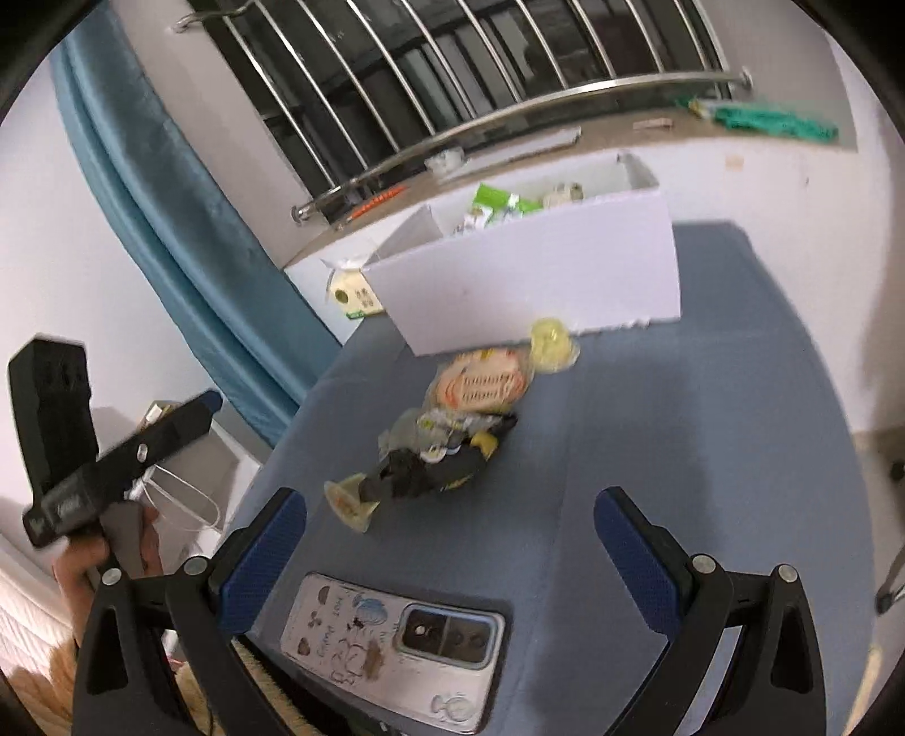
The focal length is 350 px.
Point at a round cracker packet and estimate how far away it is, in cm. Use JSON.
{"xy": [481, 385], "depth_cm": 27.6}
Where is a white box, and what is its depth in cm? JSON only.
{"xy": [538, 282], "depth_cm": 26.9}
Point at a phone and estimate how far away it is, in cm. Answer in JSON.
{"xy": [395, 640], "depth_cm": 16.3}
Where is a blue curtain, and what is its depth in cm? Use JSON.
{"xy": [187, 238], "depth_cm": 49.7}
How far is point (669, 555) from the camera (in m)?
0.066
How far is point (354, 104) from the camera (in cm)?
74.2
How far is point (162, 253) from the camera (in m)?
0.508
